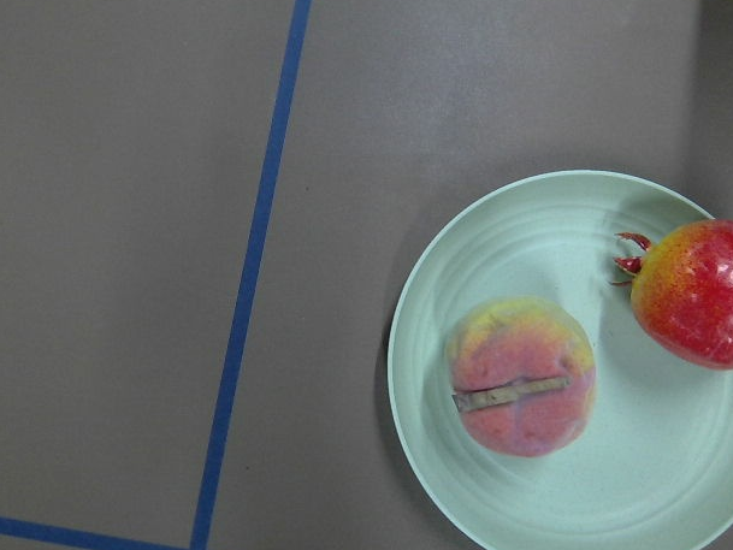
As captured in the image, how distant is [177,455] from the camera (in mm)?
335

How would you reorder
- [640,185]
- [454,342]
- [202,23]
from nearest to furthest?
[454,342]
[640,185]
[202,23]

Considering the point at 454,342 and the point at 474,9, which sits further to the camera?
the point at 474,9

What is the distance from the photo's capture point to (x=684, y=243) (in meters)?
0.285

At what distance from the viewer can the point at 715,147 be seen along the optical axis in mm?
350

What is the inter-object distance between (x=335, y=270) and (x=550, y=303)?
0.129 meters

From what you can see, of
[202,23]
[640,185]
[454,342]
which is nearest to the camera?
[454,342]

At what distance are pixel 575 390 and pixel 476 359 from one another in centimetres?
4.9

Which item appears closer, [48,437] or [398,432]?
[398,432]

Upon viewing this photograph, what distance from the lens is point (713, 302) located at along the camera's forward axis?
273 millimetres

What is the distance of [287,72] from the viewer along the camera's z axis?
1.152ft

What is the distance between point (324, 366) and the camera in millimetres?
339

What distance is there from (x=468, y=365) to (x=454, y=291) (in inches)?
2.63

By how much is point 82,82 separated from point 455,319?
278mm

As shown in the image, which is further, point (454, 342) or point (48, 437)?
point (48, 437)

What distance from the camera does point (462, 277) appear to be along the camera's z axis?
333 millimetres

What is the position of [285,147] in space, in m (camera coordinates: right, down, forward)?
(-0.051, -0.080, 0.348)

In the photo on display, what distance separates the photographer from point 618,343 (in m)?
0.338

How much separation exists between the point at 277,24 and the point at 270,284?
167 millimetres

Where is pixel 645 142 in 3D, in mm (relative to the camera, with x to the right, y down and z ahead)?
(176, -83, 350)

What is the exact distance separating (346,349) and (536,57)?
22.1 cm

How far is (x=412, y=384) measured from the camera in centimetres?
32.5

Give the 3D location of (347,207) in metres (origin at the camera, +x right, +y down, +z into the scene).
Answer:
(-0.012, -0.042, 0.346)
